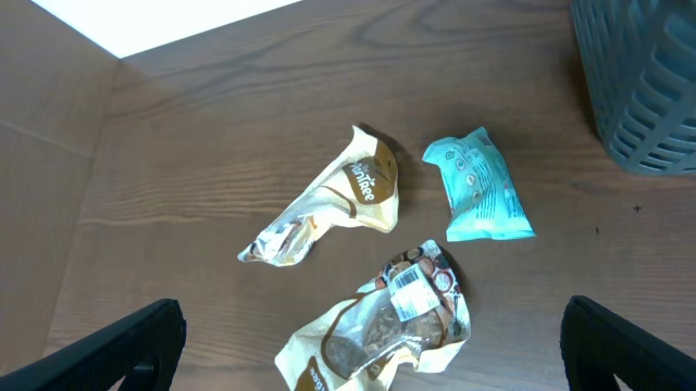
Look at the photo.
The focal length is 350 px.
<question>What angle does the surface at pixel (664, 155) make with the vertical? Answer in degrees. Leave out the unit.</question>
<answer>8</answer>
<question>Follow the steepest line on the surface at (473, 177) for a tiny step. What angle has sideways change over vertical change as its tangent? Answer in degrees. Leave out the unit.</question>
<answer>55</answer>
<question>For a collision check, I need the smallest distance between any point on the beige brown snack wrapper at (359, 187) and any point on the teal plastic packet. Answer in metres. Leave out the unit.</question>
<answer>0.030</answer>
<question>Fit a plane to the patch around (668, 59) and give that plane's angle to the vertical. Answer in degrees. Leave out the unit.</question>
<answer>7</answer>
